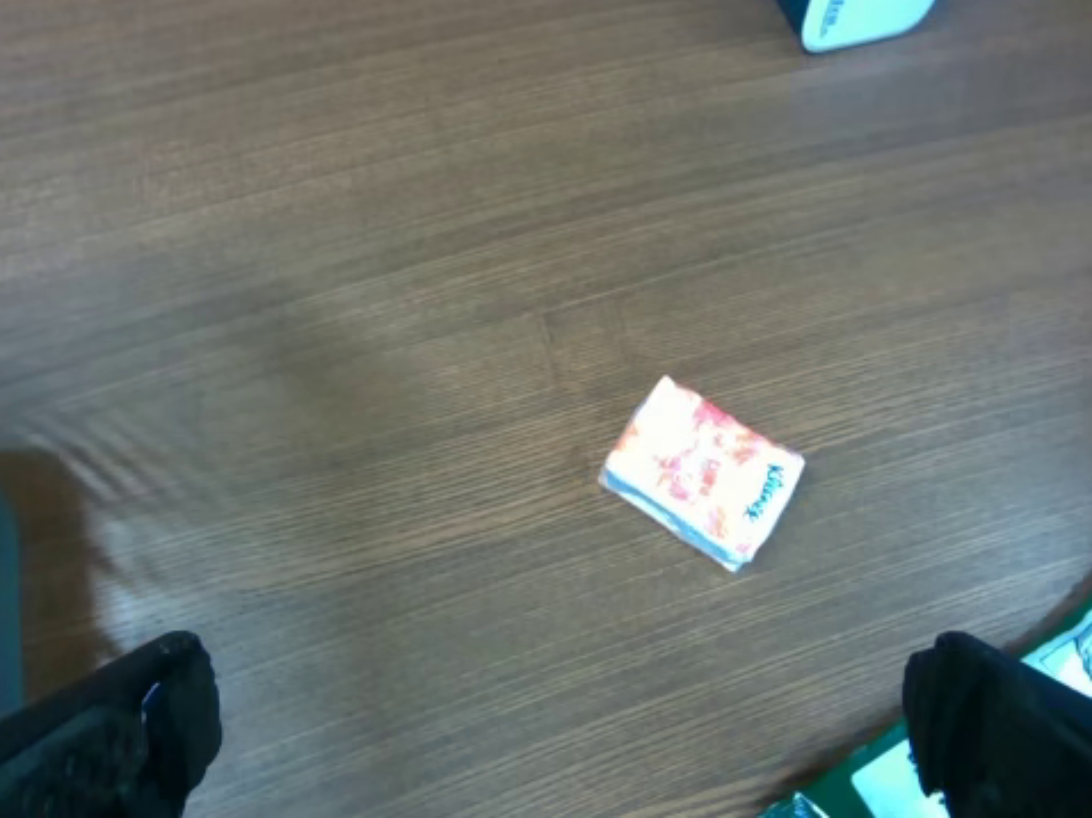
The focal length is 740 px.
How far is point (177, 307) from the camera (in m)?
0.354
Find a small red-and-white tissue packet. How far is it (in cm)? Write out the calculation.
Location: (695, 467)
Edges: (626, 427), (776, 520)
Apparent size = sqrt((776 - 626)**2 + (520 - 427)**2) = 176 px
True size ~ 7.4 cm
Distance from the camera = focal length * true size / apparent size = 740 * 7.4 / 176 = 31.1 cm
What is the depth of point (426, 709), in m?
0.300
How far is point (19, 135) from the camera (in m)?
0.382
